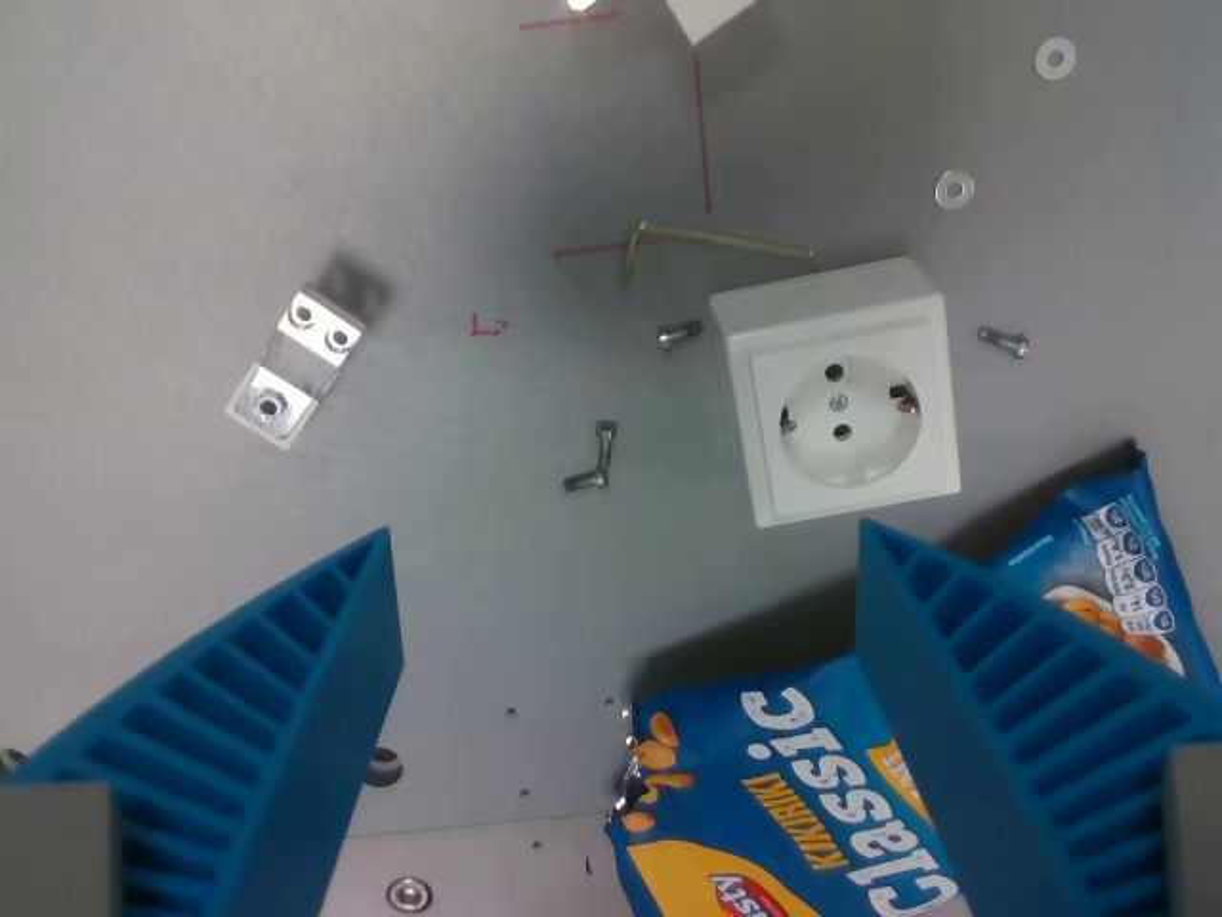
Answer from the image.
The shiny metal bracket located at (316, 335) — how wide is it in reality? (in centimetres) Return JSON. Answer: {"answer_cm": 2.2}
distance the small screw located at (1012, 342) and the white wall socket located at (833, 358)
(in centimetres) Return JSON. Answer: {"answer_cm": 9.1}
open gripper how much for the white wall socket located at (833, 358)? (in centimetres) Return JSON. Answer: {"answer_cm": 6.7}
